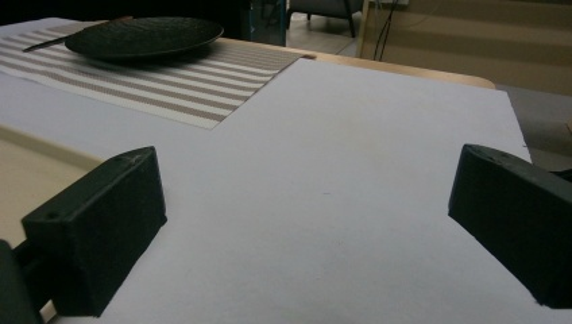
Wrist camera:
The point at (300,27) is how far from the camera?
The point at (300,27) is at a depth of 9.3 feet.

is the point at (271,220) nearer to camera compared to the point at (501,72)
yes

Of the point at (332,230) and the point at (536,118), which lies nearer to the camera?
Between the point at (536,118) and the point at (332,230), the nearer to the camera turns out to be the point at (332,230).

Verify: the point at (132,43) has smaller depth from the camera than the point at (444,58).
yes

